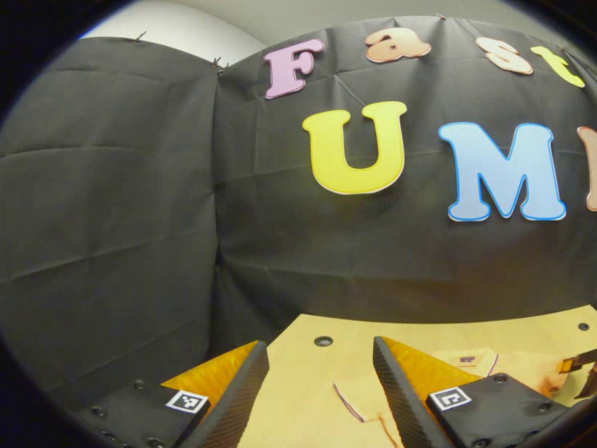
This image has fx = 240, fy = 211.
How far does the spot at (227, 246) lie from the point of view of this shot, in centimeters?
Looks like 96.1 cm.
Could you check if the spot at (413, 115) is closer to the camera than 40 cm? (Y/N)
N.
Guess how far the spot at (285, 89) is from the lens. In centimeters, please.
80.8 cm from the camera.
